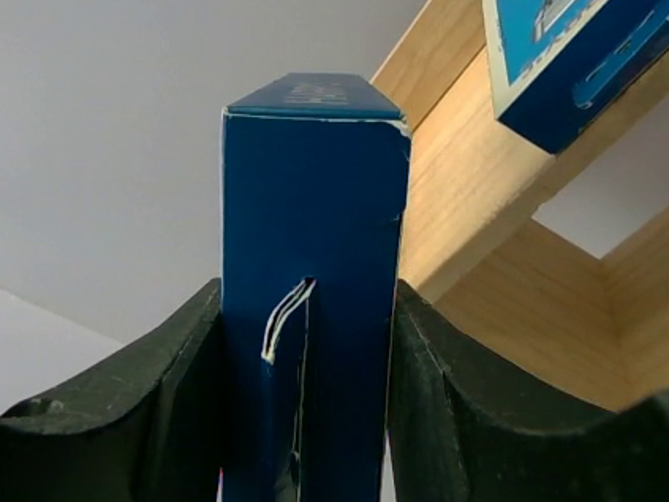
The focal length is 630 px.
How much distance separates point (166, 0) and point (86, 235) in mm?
315

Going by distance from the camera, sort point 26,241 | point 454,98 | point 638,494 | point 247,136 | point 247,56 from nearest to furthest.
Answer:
1. point 638,494
2. point 247,136
3. point 454,98
4. point 247,56
5. point 26,241

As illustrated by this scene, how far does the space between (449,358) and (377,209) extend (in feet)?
0.10

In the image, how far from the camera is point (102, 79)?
1.903ft

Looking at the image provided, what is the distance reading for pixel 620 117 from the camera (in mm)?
269

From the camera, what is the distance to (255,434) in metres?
0.13

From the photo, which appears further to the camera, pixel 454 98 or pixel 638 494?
pixel 454 98

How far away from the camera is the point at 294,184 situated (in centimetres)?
11.1

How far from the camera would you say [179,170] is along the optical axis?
64.3cm

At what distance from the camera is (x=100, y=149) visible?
63.5cm

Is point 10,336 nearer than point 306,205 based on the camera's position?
No

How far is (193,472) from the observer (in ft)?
0.32

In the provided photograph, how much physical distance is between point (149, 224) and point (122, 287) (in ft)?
0.39

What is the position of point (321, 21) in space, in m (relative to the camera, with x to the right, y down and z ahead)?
(-0.011, -0.197, 0.521)

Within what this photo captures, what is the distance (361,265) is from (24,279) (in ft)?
2.54

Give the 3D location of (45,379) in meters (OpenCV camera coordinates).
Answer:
(-0.353, 0.156, 0.754)

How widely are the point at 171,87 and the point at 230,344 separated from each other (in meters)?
0.51

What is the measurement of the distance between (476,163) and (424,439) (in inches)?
11.67

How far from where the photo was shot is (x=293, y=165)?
110mm

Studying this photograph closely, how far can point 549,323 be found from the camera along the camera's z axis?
468 millimetres

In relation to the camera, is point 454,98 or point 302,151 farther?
point 454,98

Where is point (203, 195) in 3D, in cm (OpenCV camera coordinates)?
(-14.1, -6.0, 66.2)

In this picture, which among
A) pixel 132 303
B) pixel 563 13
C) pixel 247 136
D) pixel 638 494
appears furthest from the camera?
pixel 132 303
